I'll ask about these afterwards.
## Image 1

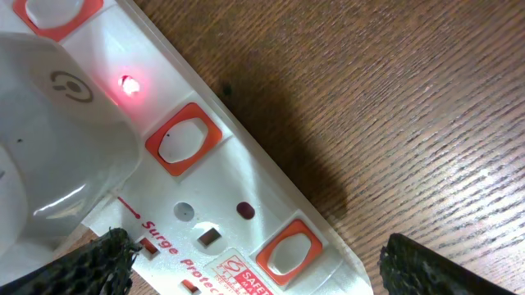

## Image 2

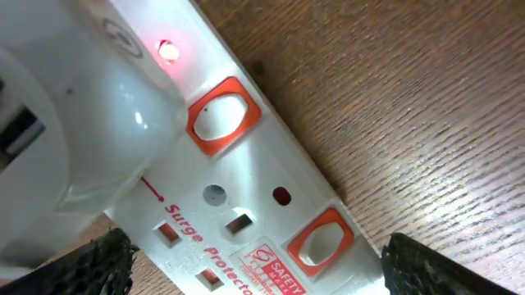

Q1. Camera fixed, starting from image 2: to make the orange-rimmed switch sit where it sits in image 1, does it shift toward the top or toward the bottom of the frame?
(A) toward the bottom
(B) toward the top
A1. A

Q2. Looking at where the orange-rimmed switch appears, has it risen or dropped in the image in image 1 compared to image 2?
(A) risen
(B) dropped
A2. B

